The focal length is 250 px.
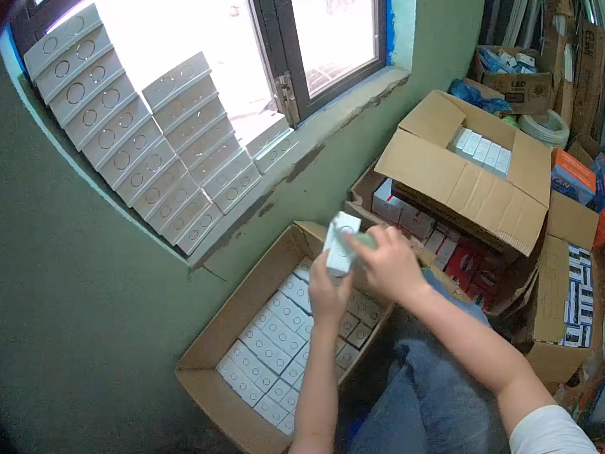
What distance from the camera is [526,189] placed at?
0.455 m

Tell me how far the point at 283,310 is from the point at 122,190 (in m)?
0.533

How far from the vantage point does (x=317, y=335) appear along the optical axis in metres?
0.408

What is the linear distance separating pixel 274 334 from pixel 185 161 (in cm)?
50.9

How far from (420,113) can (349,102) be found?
0.238 m

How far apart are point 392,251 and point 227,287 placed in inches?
14.31

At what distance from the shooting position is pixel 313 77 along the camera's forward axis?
1043mm

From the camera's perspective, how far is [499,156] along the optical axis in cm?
63.0

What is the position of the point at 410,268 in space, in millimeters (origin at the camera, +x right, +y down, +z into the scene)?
(165, 65, 364)

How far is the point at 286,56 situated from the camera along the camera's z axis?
427 mm

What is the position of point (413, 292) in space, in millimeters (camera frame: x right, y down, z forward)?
(162, 98, 342)

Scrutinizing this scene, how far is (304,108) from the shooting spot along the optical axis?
0.564m

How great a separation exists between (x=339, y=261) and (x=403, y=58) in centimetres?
68.2

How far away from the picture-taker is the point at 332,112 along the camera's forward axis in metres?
0.576

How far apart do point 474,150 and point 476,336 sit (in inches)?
26.35

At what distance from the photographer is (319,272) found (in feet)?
1.375

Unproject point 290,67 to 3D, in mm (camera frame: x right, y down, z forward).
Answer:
(-36, -328, 451)

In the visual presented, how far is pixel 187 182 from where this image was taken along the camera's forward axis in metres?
0.382
